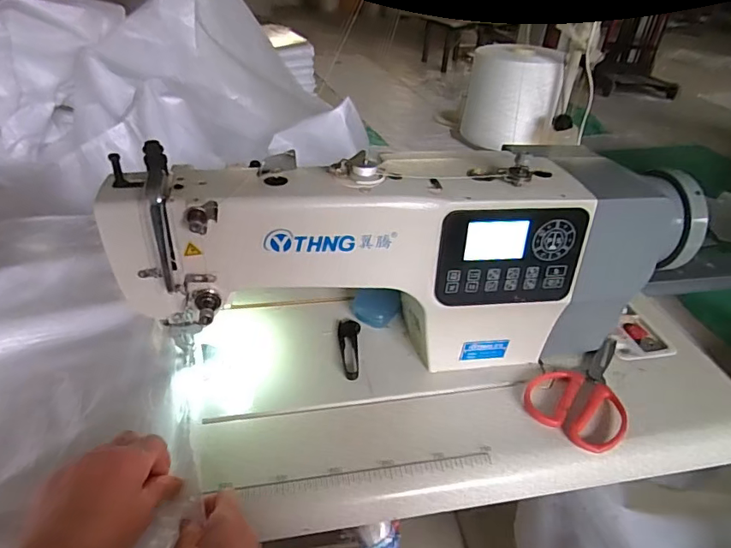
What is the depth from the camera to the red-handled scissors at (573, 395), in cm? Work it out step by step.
Opposite edges: (609, 336), (609, 450)
True size across the view ≈ 13.2 cm
Size in pixels = 450 - 336 = 114 px
Focal length ≈ 490 px
Distance from the camera = focal length * true size / size in pixels = 490 * 13.2 / 114 = 56.7 cm
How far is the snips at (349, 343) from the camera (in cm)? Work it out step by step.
Opposite edges: (348, 319), (348, 380)
True size across the view ≈ 7.4 cm
Size in pixels = 380 - 319 = 61 px
Distance from the camera = focal length * true size / size in pixels = 490 * 7.4 / 61 = 59.4 cm
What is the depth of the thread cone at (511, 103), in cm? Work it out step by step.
Opposite edges: (499, 43), (499, 150)
True size across the view ≈ 18.6 cm
Size in pixels = 150 - 43 = 107 px
Distance from the camera = focal length * true size / size in pixels = 490 * 18.6 / 107 = 85.2 cm
